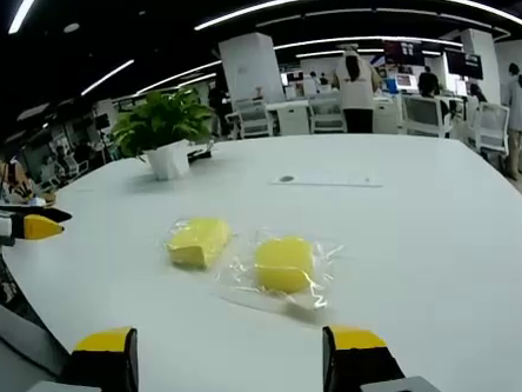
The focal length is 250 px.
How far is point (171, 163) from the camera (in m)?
0.85
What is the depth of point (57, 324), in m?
0.32
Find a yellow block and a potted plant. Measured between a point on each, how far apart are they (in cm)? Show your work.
Yellow block: at (283, 266), depth ≈ 29.3 cm
Potted plant: at (159, 131), depth ≈ 77.7 cm
Gap across the image ≈ 47.2 cm
Depth gap = 77.7 - 29.3 = 48.4 cm
Straight-line distance = √(gap across the image² + depth gap²) = √(47.2² + 48.4²) = 67.6 cm
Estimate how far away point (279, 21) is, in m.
4.07
